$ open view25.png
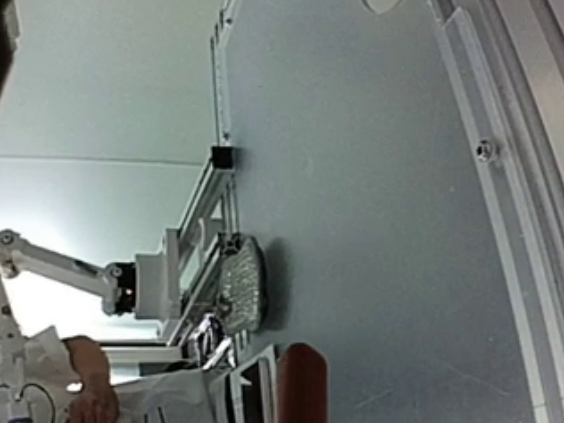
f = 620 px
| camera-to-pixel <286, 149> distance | 57.2 centimeters. |
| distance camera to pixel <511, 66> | 27.6 centimeters. |
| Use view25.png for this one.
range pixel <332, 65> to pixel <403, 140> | 13.7 centimeters. |
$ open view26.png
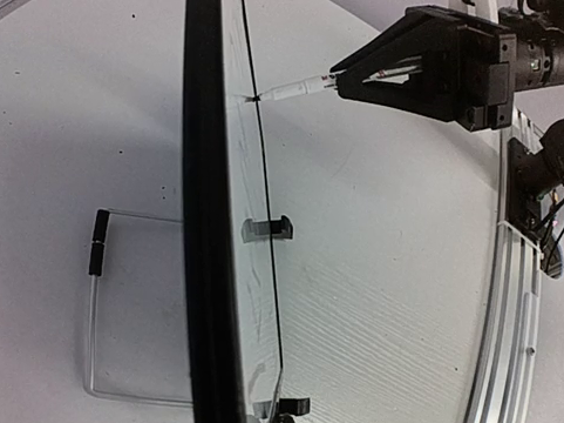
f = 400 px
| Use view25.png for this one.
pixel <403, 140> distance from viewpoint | 37.2 centimeters. |
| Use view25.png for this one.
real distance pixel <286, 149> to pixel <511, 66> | 31.4 centimeters. |
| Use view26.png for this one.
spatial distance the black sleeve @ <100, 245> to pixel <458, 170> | 46.9 centimeters. |
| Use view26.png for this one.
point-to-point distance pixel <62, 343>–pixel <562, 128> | 64.6 centimeters. |
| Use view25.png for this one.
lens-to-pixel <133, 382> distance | 98.2 centimeters. |
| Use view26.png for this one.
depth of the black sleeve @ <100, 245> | 30.1 centimeters. |
